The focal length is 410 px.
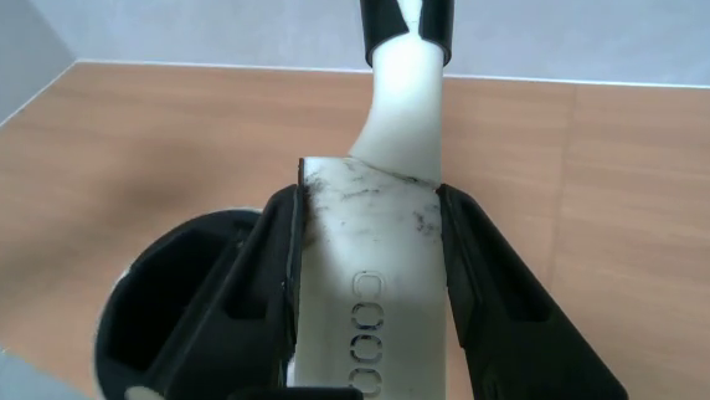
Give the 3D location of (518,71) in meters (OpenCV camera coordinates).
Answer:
(0.239, -0.190, 0.613)

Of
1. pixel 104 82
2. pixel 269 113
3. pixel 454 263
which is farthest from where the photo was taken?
pixel 104 82

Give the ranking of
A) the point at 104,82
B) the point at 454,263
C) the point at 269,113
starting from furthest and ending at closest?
the point at 104,82, the point at 269,113, the point at 454,263

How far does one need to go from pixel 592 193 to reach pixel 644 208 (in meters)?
0.051

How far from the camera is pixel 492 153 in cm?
53.3

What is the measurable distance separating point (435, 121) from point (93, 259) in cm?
58.4

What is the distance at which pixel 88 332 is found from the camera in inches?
18.65

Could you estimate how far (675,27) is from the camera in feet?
1.656

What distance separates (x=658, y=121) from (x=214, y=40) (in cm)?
73.7

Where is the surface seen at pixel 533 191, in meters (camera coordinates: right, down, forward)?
(0.207, -0.009, 0.485)

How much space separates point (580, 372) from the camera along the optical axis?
6.9 centimetres

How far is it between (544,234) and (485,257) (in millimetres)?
394

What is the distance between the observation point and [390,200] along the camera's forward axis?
4.55 inches

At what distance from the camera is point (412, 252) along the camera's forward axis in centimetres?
11.2

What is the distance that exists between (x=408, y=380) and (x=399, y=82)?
86 mm

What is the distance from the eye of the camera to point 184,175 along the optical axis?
62.6 centimetres

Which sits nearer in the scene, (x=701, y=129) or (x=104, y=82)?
(x=701, y=129)

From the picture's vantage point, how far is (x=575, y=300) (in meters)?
0.397

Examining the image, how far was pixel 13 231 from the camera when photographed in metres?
0.627

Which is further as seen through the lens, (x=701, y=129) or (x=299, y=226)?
(x=701, y=129)

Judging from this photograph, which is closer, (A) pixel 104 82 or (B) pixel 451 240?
(B) pixel 451 240

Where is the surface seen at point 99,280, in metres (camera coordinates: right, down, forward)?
(-0.339, 0.106, 0.524)

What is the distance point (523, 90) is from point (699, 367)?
394 mm
